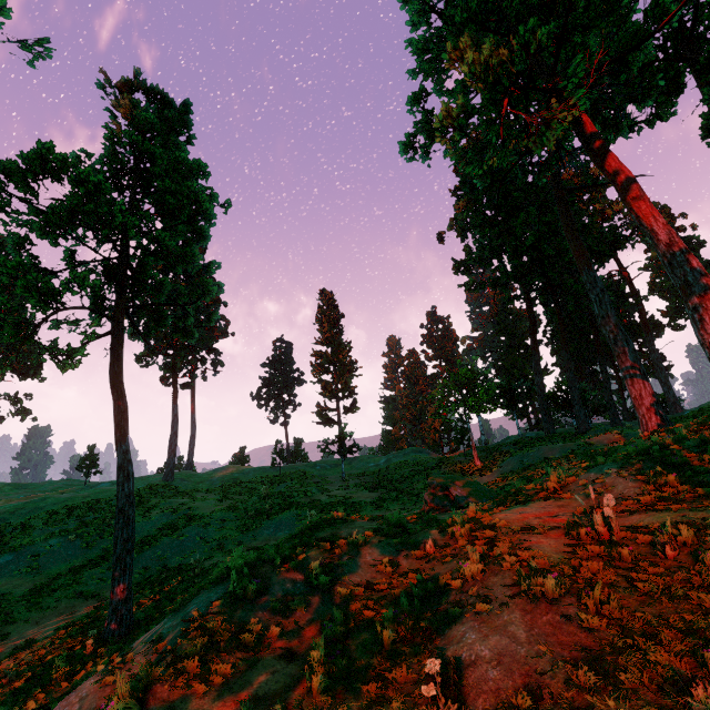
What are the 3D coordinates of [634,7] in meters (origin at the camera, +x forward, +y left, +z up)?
(11.73, -9.22, 11.49)

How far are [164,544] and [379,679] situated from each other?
19.2 m

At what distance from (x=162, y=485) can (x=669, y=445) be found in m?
36.3

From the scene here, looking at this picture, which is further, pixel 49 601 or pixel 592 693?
pixel 49 601

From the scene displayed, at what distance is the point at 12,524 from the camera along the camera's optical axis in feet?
88.0

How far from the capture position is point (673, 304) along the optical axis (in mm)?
46125

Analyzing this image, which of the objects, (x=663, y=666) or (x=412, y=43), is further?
(x=412, y=43)

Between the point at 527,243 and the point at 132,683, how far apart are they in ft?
87.1

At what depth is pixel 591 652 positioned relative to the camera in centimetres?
423

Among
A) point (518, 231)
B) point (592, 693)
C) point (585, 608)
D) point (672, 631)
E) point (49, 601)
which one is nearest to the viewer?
point (592, 693)

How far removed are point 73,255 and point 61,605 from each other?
1507cm

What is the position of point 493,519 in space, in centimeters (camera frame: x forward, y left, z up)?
(843, -328, -391)

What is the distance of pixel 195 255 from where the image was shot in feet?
54.1

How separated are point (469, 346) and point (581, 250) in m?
53.2

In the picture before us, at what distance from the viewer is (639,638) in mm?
4086

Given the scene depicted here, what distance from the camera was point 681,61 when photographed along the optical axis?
714 inches

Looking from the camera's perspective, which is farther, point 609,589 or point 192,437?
point 192,437

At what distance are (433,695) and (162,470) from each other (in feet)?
207

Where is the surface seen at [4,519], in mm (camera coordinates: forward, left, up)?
(27375, 26990, -12704)

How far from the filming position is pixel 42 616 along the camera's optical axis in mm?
14633

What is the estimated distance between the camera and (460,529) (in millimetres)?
8297

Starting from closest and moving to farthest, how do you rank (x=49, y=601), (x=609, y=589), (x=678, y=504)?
(x=609, y=589) → (x=678, y=504) → (x=49, y=601)

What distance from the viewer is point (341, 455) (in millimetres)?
34688
